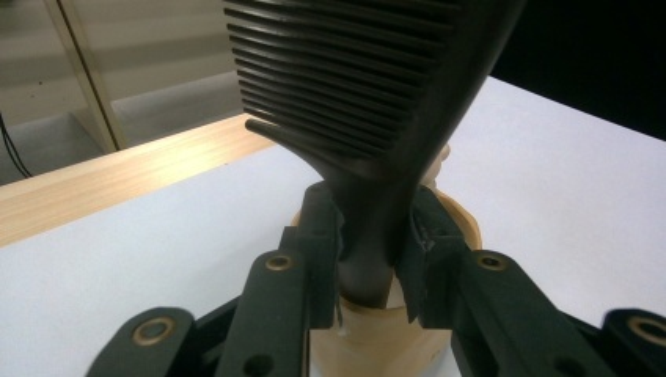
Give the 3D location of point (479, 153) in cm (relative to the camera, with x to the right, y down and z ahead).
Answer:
(14.0, -3.4, 32.6)

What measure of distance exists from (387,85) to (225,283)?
0.167 meters

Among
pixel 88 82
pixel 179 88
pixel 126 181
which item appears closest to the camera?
pixel 126 181

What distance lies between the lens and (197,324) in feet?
0.206

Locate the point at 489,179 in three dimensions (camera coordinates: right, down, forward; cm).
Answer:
(13.5, -0.8, 29.5)

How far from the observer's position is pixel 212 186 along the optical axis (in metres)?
0.261

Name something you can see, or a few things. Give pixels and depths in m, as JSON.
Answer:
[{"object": "black comb", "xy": [354, 80], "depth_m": 0.071}, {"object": "tan sack-shaped pot", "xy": [377, 351], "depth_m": 0.103}]

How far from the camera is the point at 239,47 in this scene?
0.258 ft

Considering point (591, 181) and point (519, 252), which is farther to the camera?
point (591, 181)

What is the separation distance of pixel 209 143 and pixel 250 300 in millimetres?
307

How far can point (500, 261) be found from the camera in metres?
0.072

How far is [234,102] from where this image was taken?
1628 mm

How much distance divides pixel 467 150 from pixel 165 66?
4.140 ft

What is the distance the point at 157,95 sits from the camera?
1.381m

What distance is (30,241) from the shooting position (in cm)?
21.0

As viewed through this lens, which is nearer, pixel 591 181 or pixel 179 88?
pixel 591 181

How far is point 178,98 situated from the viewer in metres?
1.442

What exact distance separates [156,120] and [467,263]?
1.588 m
